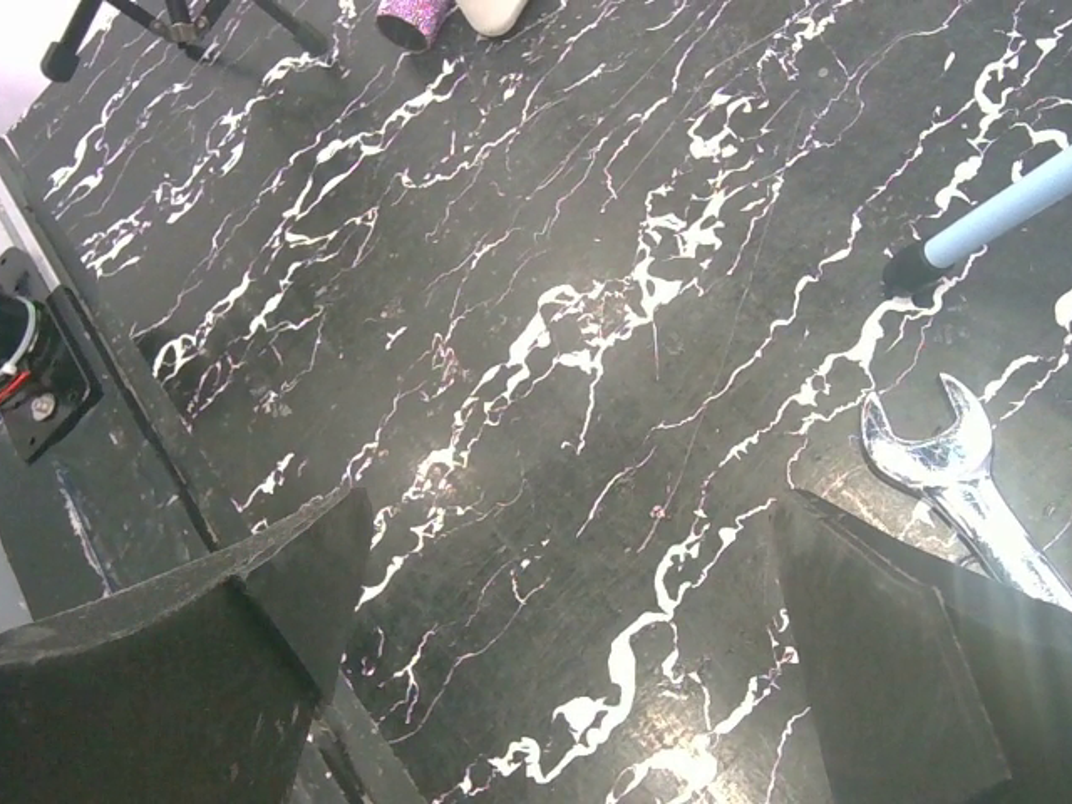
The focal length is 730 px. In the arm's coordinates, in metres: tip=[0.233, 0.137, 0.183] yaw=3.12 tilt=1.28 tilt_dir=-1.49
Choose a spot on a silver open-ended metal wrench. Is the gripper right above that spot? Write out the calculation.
Silver open-ended metal wrench: pixel (940, 468)
Where the gripper would land: (715, 602)
Gap right in the picture ≈ 0.093 m
Gap up in the picture ≈ 0.043 m
Picture right, in the arm's axes = (cos(yaw), sin(yaw)) = (cos(3.12), sin(3.12)) = (-1.000, 0.022)
Picture up, in the arm's axes = (-sin(yaw), cos(yaw)) = (-0.022, -1.000)
Move = gap right × picture right + gap up × picture up = 0.093 × (-1.000, 0.022) + 0.043 × (-0.022, -1.000) = (-0.094, -0.041) m
Target = tip + move = (0.233, 0.137) + (-0.094, -0.041) = (0.139, 0.096) m
Length of the move = √((-0.094)² + (-0.041)²) = 0.103 m
Lined up (within 0.02 m)? 0.103 ≥ 0.02, so no
